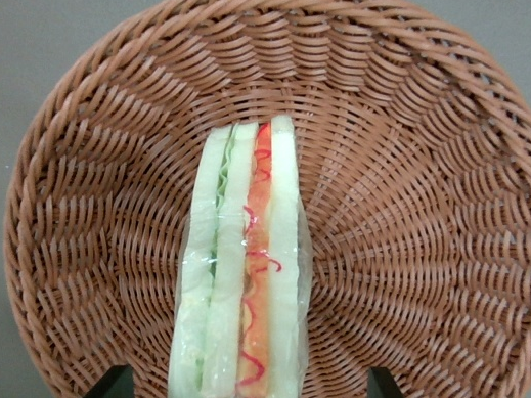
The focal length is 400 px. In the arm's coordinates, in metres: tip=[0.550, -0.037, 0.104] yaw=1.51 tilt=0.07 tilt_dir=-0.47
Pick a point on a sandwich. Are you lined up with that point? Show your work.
Sandwich: at (245, 313)
Spot straight below the gripper: (253, 372)
Gap right in the image ≈ -0.003 m
Gap up in the image ≈ 0.028 m
Image right, in the arm's axes = (cos(yaw), sin(yaw)) = (cos(1.51), sin(1.51)) = (0.061, 0.998)
Image up, in the arm's axes = (-sin(yaw), cos(yaw)) = (-0.998, 0.061)
Move = gap right × image right + gap up × image up = -0.003 × (0.061, 0.998) + 0.028 × (-0.998, 0.061) = (-0.028, -0.001) m
Goal = tip + move = (0.550, -0.037) + (-0.028, -0.001) = (0.522, -0.038) m
Distance to move = √((-0.028)² + (-0.001)²) = 0.028 m
Lined up (within 0.02 m)? 0.028 ≥ 0.02, so no
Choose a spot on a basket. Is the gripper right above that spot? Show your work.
Basket: at (444, 200)
Spot straight below the gripper: (253, 372)
Gap right in the image ≈ 0.107 m
Gap up in the image ≈ 0.060 m
Image right, in the arm's axes = (cos(yaw), sin(yaw)) = (cos(1.51), sin(1.51)) = (0.061, 0.998)
Image up, in the arm's axes = (-sin(yaw), cos(yaw)) = (-0.998, 0.061)
Move = gap right × image right + gap up × image up = 0.107 × (0.061, 0.998) + 0.060 × (-0.998, 0.061) = (-0.053, 0.110) m
Goal = tip + move = (0.550, -0.037) + (-0.053, 0.110) = (0.497, 0.073) m
Distance to move = √((-0.053)² + 0.110²) = 0.122 m
Lined up (within 0.02 m)? 0.122 ≥ 0.02, so no
